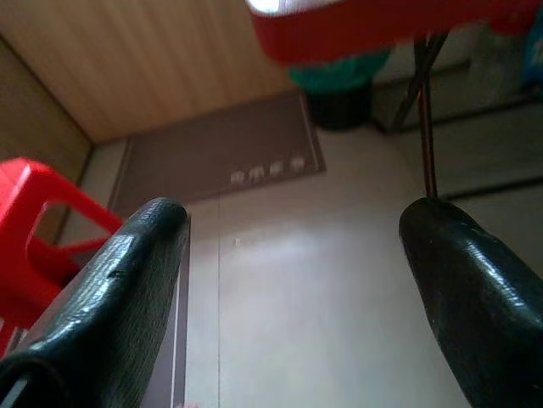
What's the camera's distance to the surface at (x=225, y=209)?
917mm
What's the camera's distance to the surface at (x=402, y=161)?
883mm
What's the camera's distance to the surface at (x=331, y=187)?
889mm
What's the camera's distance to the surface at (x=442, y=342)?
80mm
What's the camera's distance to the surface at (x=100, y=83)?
1043mm
